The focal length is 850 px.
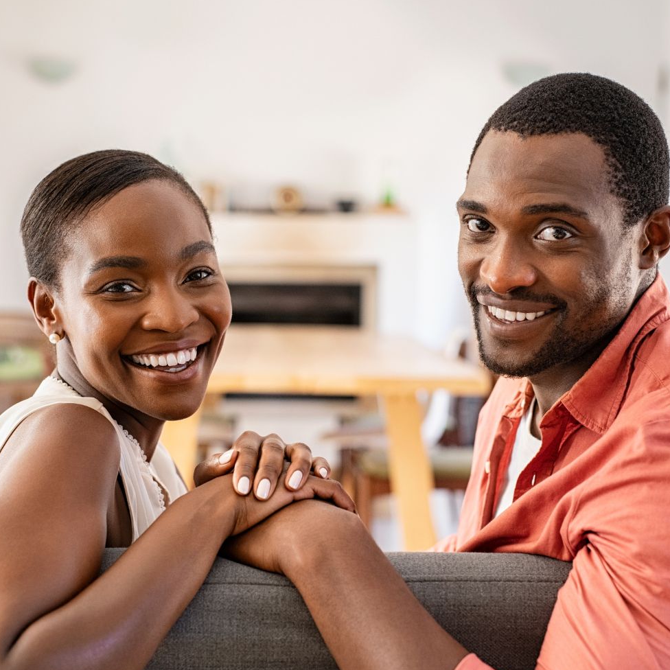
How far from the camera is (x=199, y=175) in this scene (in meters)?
6.53

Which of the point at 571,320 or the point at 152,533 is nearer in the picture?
the point at 152,533

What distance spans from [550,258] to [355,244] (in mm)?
5386

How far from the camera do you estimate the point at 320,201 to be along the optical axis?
6.61 metres

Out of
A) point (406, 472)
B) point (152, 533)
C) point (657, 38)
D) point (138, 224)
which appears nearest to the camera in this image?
point (152, 533)

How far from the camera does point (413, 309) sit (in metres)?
6.51

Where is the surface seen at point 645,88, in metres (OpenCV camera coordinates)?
(2.25, -1.78, 6.10)

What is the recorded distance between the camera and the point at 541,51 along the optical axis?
6.25 m

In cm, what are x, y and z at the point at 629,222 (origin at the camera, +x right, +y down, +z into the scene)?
(37, -14, 107)

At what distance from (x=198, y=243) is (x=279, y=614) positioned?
0.50 m

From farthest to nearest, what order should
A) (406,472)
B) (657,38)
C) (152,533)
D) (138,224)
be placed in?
(657,38)
(406,472)
(138,224)
(152,533)

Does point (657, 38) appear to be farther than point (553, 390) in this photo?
Yes

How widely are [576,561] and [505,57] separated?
599 cm

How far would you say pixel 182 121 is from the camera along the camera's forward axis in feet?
21.2

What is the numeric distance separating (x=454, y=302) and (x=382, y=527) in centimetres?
278

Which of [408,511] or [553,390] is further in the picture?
[408,511]

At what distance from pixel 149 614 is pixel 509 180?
2.16 feet

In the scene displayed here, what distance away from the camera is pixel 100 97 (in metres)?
6.43

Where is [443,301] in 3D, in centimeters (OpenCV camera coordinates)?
(83, -26, 650)

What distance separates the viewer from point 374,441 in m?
3.37

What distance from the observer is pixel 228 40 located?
6436mm

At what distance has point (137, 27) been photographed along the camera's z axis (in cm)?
641

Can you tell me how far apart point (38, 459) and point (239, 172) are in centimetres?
588
